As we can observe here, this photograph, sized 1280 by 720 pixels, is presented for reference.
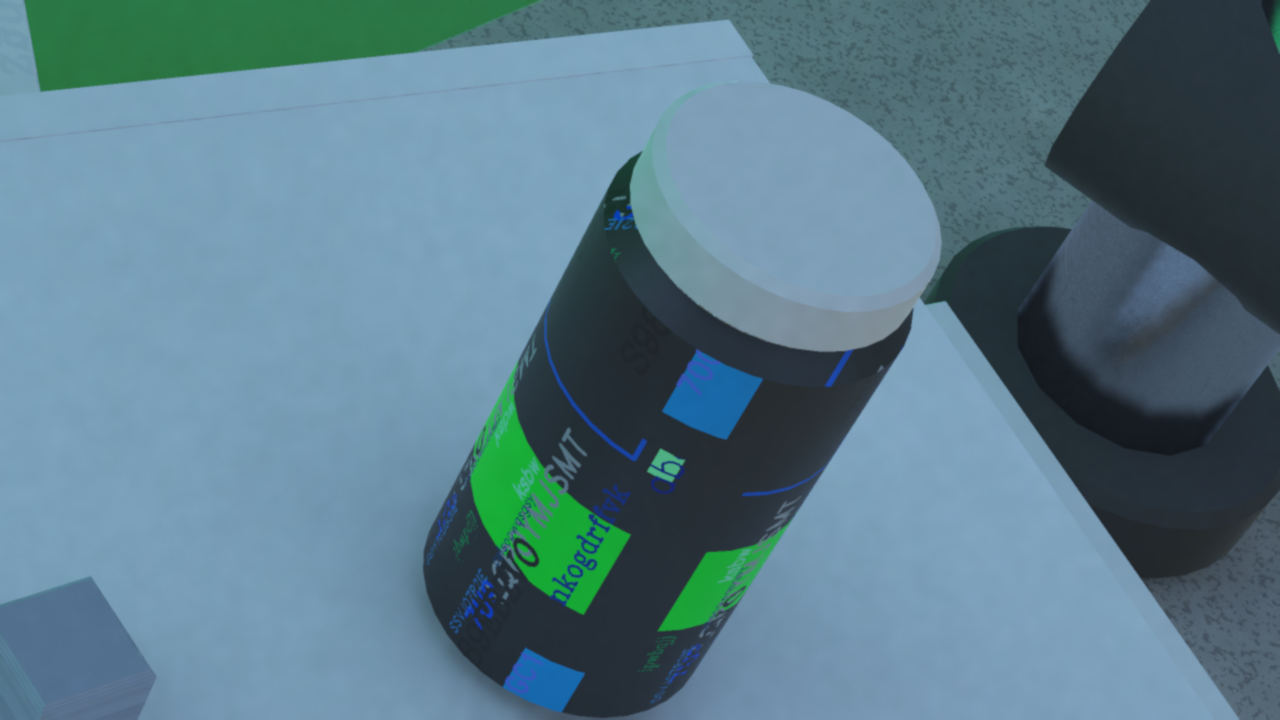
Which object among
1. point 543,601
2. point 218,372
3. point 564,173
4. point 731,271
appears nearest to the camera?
point 731,271

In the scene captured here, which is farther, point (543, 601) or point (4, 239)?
point (4, 239)

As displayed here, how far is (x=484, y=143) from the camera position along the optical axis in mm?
766

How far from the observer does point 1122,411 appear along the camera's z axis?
1054mm

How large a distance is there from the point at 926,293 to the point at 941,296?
0.050 meters

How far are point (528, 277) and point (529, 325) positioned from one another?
0.051 ft

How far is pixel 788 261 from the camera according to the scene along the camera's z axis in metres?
0.570

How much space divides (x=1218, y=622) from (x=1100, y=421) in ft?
0.271

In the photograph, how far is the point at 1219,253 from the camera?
993 millimetres

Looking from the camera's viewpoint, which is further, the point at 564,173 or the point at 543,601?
the point at 564,173

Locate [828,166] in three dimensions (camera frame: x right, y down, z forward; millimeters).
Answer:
(35, -36, 593)

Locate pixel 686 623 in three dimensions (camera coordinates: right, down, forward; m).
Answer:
(0.009, 0.053, 0.632)

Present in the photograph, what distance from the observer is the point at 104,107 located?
2.377ft

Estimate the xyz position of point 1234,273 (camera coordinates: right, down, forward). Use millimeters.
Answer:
(187, -27, 994)

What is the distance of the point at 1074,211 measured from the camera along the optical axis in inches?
47.27

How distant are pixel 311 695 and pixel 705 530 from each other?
90mm

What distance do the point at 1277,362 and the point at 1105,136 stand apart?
229 mm

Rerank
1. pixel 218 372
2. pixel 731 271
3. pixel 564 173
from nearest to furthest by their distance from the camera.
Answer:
pixel 731 271 < pixel 218 372 < pixel 564 173

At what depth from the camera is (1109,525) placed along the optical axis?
1049 mm

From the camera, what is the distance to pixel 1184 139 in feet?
3.203

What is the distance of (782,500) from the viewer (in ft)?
2.002

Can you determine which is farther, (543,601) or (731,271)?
(543,601)

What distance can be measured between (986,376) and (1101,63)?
0.346m
